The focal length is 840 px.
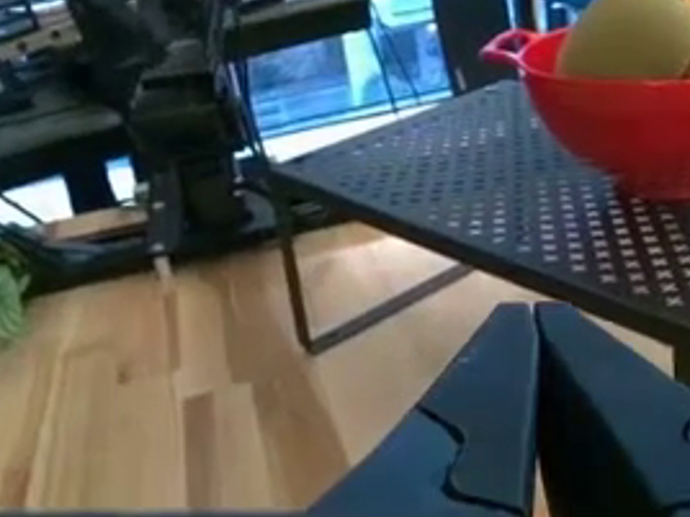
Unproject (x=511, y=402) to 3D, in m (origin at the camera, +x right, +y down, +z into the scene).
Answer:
(0.015, 0.013, 0.075)

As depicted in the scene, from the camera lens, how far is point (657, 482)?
60mm

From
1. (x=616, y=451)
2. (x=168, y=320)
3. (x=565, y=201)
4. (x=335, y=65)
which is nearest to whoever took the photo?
(x=616, y=451)

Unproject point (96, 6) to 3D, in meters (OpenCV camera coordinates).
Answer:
(-0.143, -0.148, 0.502)

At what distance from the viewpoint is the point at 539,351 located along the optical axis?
8.7cm

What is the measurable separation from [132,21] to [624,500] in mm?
467

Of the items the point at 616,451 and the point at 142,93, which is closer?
the point at 616,451

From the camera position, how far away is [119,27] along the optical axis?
49.3cm

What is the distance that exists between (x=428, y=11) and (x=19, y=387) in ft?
11.488

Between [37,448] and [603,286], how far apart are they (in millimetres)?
383

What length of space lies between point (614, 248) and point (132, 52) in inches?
11.81

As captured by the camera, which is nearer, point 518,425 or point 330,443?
point 518,425

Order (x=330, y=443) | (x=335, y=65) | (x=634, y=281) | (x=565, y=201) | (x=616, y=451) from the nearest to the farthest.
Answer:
(x=616, y=451)
(x=634, y=281)
(x=565, y=201)
(x=330, y=443)
(x=335, y=65)

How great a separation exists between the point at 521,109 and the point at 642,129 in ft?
0.735

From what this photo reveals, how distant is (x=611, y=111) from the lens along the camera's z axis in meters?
0.349

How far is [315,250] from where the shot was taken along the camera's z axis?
749mm

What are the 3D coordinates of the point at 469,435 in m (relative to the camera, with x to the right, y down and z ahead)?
(0.010, 0.015, 0.069)

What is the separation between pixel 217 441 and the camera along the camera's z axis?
52.7cm

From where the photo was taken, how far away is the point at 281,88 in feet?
12.740

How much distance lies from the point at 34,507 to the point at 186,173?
336 mm

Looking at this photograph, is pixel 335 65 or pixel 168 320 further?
pixel 335 65

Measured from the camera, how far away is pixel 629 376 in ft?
0.260

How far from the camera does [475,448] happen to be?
67 millimetres
